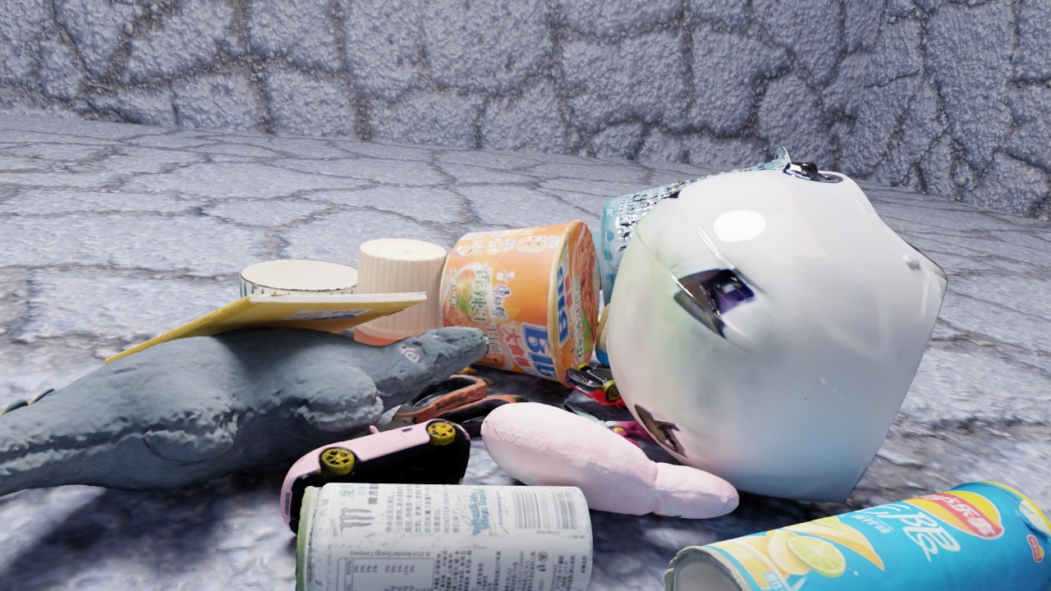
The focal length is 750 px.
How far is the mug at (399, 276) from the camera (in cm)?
70.3
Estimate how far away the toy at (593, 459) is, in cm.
46.8
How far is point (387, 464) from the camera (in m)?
0.435
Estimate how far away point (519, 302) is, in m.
0.635
